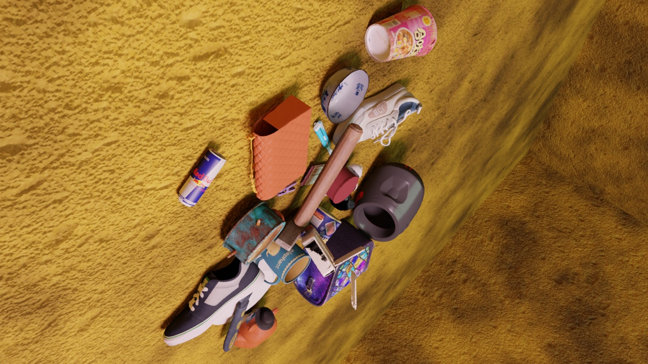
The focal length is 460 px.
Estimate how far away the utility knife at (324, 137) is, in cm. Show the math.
Edge pixels: (317, 121), (330, 154)
True span across the line of sight ~ 7.6 cm
Span in the image = sqrt((330 - 317)**2 + (154 - 121)**2) = 35 px
Depth = focal length * true span / span in the image = 460 * 7.6 / 35 = 99.9 cm
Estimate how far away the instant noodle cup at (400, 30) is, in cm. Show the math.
Edge pixels: (368, 54), (435, 22)
True span across the line of sight ~ 14.0 cm
Span in the image = sqrt((435 - 368)**2 + (54 - 22)**2) = 74 px
Depth = focal length * true span / span in the image = 460 * 14.0 / 74 = 87.0 cm
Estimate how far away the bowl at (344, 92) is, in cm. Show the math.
Edge pixels: (343, 68), (343, 121)
True span across the line of sight ~ 9.9 cm
Span in the image = 121 - 68 = 53 px
Depth = focal length * true span / span in the image = 460 * 9.9 / 53 = 85.9 cm
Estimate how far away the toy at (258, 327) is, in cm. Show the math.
Edge pixels: (234, 345), (277, 308)
True span across the line of sight ~ 15.0 cm
Span in the image = sqrt((277 - 234)**2 + (345 - 308)**2) = 57 px
Depth = focal length * true span / span in the image = 460 * 15.0 / 57 = 121.1 cm
